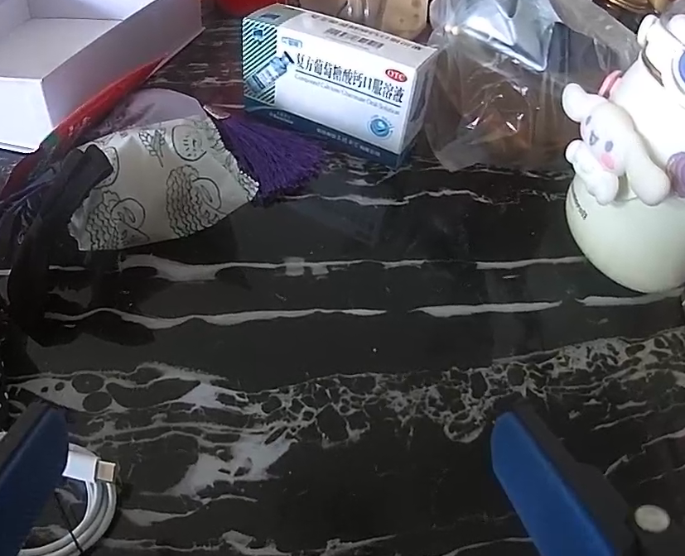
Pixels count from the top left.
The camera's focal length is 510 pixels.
Distance of the spot at 175,416 from camera < 4 inches?
1. No
2. Yes
1.

What depth does the camera see the spot at 75,431 at?
1. 12.7 inches
2. 7.2 inches
3. 22.2 inches
4. 4.1 inches
2.

Depth estimate for the spot at 156,510, please.
1. 2.3 inches
2. 3.9 inches
3. 6.7 inches
3.

Which is closest to the camera between the spot at 142,368 and the spot at 682,273?
1. the spot at 682,273
2. the spot at 142,368
2.

Which of the spot at 663,25 or the spot at 180,547 is the shorter distance from the camera?
1. the spot at 180,547
2. the spot at 663,25
1.

What is the Euclidean distance between the spot at 75,431 and the spot at 663,25?
1. 8.1 inches
2. 13.2 inches
2.

